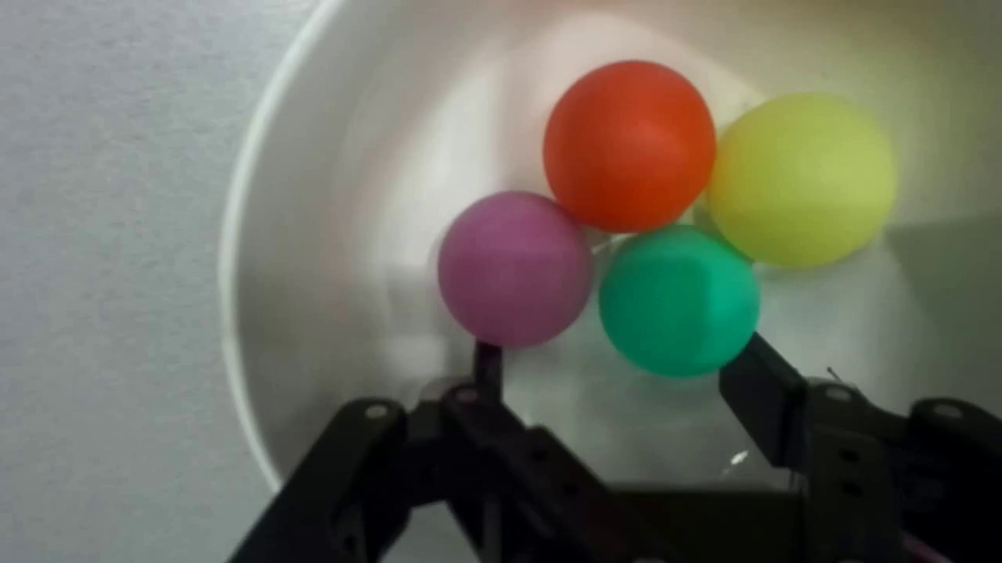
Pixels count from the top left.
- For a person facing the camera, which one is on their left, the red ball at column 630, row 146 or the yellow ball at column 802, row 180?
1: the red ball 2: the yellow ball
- 2
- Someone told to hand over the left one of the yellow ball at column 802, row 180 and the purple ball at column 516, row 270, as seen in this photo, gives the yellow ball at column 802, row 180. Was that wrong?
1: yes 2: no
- 1
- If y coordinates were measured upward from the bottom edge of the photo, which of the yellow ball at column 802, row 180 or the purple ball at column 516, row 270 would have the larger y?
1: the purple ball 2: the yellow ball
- 2
